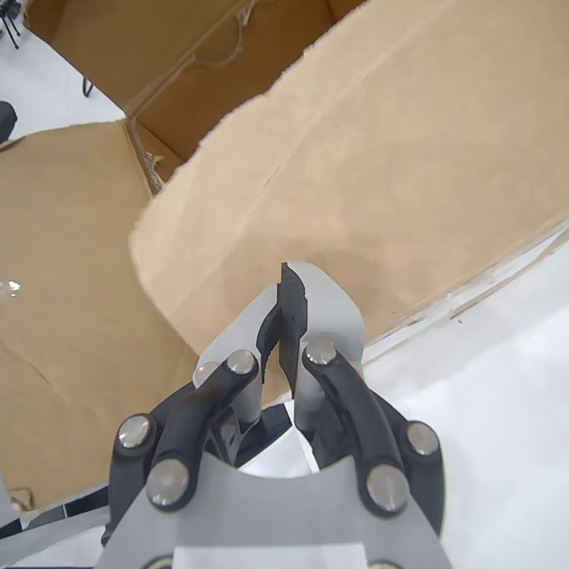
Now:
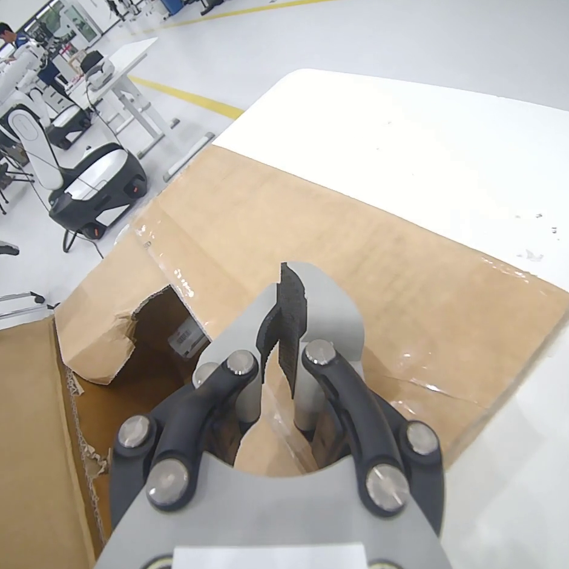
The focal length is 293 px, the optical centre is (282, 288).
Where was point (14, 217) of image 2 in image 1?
[28, 52]
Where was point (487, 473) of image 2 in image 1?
[510, 317]
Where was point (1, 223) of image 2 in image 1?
[14, 60]
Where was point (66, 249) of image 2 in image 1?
[86, 93]
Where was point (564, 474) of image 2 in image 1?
out of view
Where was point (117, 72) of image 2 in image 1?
out of view
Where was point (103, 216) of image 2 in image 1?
hidden
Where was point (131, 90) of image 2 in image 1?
out of view
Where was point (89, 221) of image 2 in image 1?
hidden
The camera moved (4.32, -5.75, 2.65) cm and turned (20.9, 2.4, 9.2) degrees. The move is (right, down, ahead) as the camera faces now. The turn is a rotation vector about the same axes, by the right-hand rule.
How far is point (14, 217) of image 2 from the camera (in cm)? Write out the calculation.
In image 1: (28, 52)
Lens distortion: too large to triangulate
Estimated depth ≈ 319.5 cm
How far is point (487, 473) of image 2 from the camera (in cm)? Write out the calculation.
In image 1: (510, 317)
Lens distortion: too large to triangulate
Estimated depth ≈ 20.5 cm
